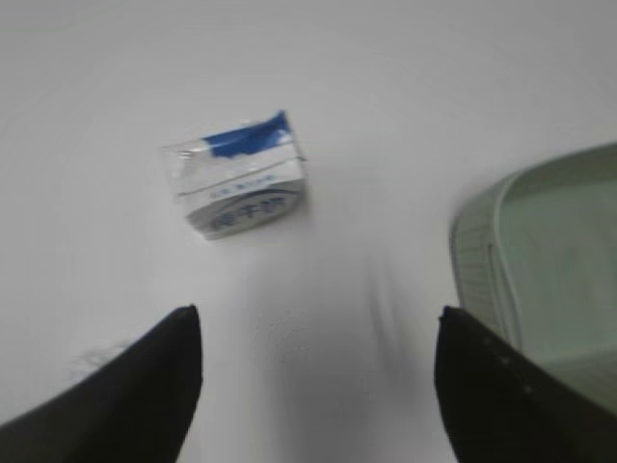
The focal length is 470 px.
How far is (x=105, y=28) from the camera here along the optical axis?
1.076 ft

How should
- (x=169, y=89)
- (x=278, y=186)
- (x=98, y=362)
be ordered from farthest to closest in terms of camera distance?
(x=169, y=89) → (x=98, y=362) → (x=278, y=186)

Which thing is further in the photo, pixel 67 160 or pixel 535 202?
pixel 535 202

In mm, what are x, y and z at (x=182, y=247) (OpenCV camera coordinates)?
(-83, 21, 315)

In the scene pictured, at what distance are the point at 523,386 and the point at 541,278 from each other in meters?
0.28

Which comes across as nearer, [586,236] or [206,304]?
[206,304]

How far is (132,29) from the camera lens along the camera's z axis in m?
0.33

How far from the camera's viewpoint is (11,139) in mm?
312

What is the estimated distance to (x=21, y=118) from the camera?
31.4 centimetres

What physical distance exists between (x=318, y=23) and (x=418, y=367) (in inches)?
9.94

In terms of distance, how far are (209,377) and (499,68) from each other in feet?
0.99

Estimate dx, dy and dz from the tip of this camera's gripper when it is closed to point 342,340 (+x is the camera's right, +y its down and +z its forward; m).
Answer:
(0.021, 0.052, 0.197)

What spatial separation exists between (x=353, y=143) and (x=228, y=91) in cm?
9.5

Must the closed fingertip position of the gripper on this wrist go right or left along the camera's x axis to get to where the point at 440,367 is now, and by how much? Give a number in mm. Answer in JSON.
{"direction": "right", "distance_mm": 30}

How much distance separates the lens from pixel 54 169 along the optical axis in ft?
1.02

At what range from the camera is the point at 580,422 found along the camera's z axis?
0.07m

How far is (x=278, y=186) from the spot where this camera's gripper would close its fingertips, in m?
0.12

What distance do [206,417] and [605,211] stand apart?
0.31 m

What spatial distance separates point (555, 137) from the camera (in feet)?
1.16

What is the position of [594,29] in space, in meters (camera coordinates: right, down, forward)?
(0.221, -0.144, 0.369)

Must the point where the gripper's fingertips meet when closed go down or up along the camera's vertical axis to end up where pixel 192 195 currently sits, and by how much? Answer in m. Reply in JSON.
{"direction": "up", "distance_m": 0.041}

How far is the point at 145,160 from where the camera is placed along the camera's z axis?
1.048 ft

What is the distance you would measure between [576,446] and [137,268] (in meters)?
0.29

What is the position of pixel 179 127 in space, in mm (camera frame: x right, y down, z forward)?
(-88, -60, 325)

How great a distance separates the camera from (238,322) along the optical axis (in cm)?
31.3

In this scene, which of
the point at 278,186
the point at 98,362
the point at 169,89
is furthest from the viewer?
the point at 169,89

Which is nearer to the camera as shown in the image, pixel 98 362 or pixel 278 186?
pixel 278 186
